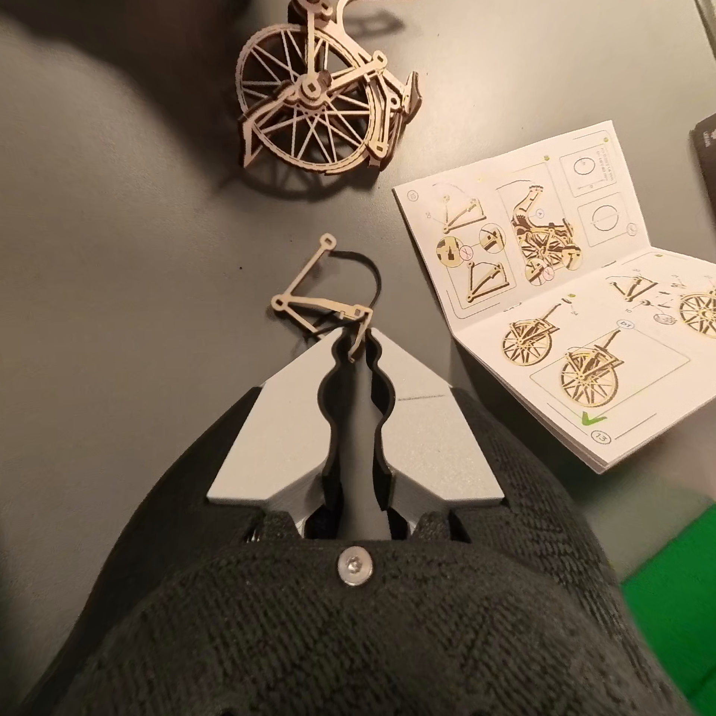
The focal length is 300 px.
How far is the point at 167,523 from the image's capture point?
2.37 inches

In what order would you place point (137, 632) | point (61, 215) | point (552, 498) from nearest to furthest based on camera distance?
point (137, 632)
point (552, 498)
point (61, 215)

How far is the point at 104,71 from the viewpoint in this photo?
0.14 meters

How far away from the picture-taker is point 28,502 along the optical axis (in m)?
0.12

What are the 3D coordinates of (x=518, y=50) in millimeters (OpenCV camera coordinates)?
(102, -195, 190)

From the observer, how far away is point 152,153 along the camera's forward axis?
13.9cm

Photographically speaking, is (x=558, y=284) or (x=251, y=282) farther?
(x=558, y=284)

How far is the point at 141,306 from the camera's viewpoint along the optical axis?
0.443 ft

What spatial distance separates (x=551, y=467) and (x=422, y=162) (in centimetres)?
19.3

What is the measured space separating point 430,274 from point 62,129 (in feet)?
0.59

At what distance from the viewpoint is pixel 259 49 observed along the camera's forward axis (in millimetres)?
135

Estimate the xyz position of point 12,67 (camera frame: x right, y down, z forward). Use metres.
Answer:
(-0.148, -0.124, 0.128)

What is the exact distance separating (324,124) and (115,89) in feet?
0.31

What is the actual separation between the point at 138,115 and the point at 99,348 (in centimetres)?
10.9

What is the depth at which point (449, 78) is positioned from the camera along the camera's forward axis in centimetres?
17.7

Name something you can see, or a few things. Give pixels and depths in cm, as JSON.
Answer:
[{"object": "wooden spoked wheel assembly", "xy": [324, 108], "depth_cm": 14.5}, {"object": "open instruction booklet", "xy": [542, 290], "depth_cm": 18.3}, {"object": "grey table", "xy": [135, 271], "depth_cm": 13.5}]

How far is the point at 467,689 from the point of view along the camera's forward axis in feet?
0.13

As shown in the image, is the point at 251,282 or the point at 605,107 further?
the point at 605,107
